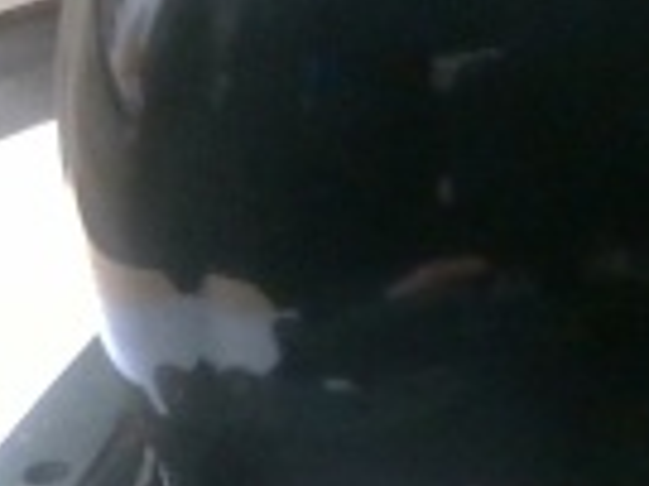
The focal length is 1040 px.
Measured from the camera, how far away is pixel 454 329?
5.0 centimetres

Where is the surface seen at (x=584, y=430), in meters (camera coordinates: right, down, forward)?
(0.013, 0.009, 0.050)

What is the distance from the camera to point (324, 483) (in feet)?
0.193

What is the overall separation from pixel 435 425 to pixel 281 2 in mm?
22

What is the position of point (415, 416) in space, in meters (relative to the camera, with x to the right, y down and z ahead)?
(0.005, 0.009, 0.053)

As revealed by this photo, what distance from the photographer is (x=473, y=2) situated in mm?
46

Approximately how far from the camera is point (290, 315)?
0.054m

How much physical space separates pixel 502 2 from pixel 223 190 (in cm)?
1.7

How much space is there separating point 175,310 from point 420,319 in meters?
0.016

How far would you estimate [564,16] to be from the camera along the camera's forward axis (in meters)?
0.044

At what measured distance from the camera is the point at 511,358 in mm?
50

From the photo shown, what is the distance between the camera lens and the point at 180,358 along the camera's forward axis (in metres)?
0.062

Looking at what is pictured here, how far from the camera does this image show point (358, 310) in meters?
0.052

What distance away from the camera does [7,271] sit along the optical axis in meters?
0.312

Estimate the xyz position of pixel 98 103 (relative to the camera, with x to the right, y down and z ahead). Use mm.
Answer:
(-13, -8, 62)
